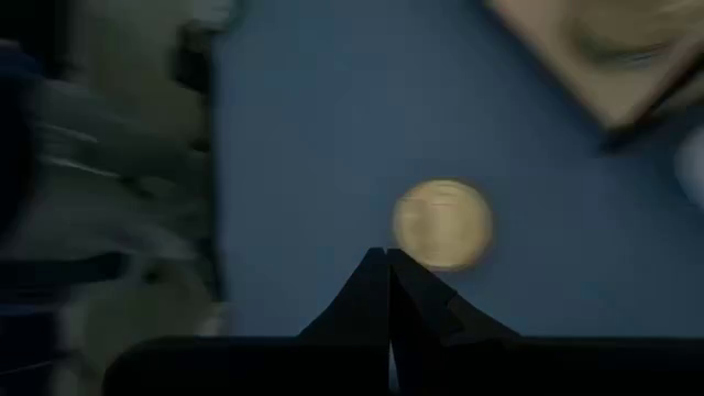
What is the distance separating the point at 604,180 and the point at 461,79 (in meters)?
0.159

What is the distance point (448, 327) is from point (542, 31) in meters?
0.312

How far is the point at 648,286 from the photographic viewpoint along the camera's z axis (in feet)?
0.916

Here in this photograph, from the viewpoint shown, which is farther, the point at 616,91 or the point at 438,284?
the point at 616,91

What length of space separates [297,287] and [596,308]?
11.15 inches

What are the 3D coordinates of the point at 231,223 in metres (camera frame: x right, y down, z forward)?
(-0.154, 0.030, 0.448)

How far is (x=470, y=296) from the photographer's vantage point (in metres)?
0.329

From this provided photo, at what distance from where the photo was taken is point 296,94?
0.435m

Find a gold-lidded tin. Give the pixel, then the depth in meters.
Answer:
(442, 224), 0.314 meters

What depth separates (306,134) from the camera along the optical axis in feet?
1.386

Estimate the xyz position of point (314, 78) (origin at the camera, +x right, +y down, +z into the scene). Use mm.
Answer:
(-49, -145, 429)

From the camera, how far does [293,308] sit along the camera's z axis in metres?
0.397

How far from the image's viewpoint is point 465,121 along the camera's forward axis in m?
0.353

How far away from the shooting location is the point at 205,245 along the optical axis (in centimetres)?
45.6

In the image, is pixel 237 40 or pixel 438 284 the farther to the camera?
pixel 237 40

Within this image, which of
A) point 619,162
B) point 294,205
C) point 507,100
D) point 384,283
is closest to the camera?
point 384,283

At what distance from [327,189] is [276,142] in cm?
9.4

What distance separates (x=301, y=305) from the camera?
0.394 m
